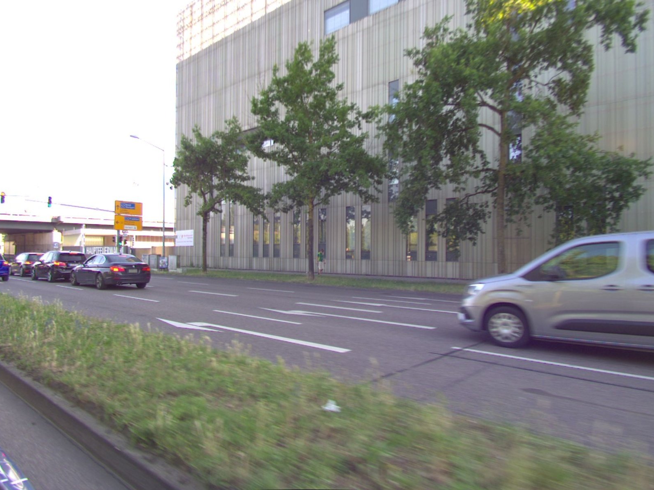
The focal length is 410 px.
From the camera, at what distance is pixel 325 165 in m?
18.8

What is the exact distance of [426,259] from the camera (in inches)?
994

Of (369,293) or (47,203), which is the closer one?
(369,293)

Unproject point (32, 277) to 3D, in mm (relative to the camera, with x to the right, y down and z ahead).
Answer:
(-15771, 1688, 21180)

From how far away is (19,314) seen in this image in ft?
23.6

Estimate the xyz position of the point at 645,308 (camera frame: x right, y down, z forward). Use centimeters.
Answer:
(406, 79, 540)

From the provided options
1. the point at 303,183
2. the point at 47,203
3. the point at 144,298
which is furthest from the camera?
the point at 47,203

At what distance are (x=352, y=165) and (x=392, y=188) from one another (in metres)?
8.08

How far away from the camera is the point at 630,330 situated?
17.8ft

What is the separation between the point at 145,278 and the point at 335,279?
37.7ft

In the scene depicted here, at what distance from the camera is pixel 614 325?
557 centimetres

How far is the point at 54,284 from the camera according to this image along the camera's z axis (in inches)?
766

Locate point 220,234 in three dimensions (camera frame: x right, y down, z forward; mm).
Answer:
(-10101, -993, 38324)

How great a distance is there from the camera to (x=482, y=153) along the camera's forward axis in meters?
19.2

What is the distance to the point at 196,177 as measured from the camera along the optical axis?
2971 centimetres

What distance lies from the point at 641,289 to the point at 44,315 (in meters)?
9.51

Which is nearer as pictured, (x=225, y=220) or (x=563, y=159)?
(x=563, y=159)

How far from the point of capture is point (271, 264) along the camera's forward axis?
111 feet

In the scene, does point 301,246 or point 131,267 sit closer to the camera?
point 131,267

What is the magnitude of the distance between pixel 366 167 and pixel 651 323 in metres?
15.3

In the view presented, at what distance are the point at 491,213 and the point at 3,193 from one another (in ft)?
108

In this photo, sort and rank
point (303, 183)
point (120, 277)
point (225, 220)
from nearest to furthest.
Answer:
point (120, 277) → point (303, 183) → point (225, 220)

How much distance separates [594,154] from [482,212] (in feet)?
22.1
